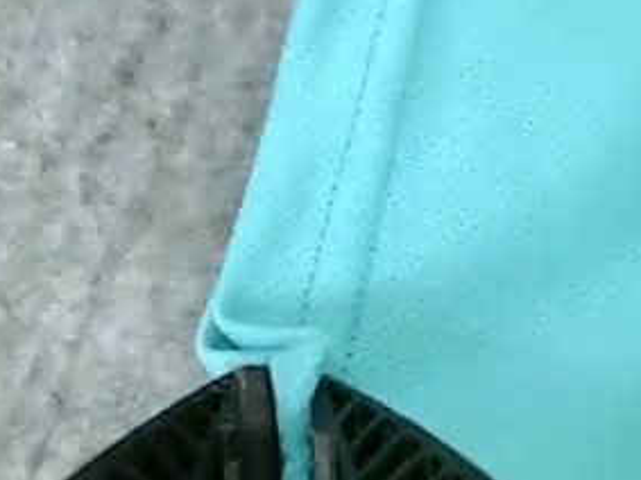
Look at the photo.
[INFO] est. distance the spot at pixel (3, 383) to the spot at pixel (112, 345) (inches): 0.7
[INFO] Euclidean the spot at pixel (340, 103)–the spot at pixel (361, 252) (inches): 0.9
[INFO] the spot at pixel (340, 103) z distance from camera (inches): 5.8
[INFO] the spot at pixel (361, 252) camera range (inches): 5.9
